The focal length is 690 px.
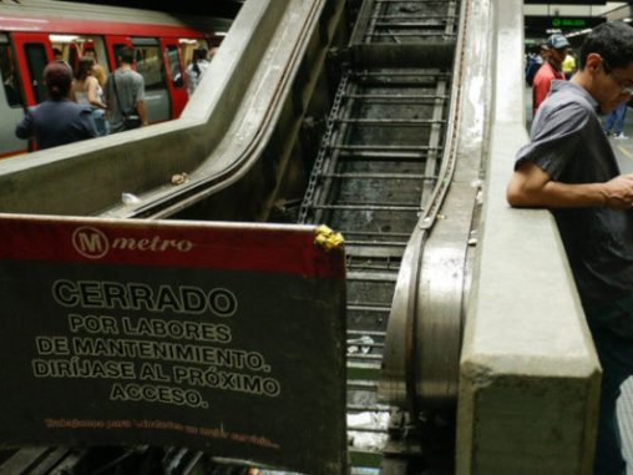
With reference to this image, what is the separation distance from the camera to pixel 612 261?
2.26m

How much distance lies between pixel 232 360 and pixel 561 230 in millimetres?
1207

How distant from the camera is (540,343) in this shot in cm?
142

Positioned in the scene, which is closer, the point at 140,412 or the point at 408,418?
the point at 140,412

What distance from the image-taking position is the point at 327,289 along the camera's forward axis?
1.79 metres

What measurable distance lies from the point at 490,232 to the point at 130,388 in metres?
1.18

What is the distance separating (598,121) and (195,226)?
1343 millimetres

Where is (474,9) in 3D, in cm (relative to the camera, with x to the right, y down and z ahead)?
(167, -241, 723)

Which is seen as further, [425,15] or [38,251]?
[425,15]

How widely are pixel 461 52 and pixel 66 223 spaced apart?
17.0 ft

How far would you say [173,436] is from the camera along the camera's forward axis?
204 cm

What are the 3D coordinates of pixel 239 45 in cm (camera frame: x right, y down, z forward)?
(-64, -161, 579)

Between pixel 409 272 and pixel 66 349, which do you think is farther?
pixel 409 272

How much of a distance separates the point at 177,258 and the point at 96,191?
2.23 meters

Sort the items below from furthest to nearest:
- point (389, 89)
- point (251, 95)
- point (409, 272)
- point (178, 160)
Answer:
1. point (389, 89)
2. point (251, 95)
3. point (178, 160)
4. point (409, 272)

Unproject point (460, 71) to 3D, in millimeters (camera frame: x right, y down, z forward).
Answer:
(1274, -1467, 6057)

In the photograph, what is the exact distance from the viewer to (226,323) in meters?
1.87

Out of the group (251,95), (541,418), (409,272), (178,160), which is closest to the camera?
(541,418)

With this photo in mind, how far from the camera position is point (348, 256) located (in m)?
5.26

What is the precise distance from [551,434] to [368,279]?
11.6 feet

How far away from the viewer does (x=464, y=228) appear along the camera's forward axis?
3490 millimetres

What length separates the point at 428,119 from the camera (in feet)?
21.8

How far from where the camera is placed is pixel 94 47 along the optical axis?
31.6ft
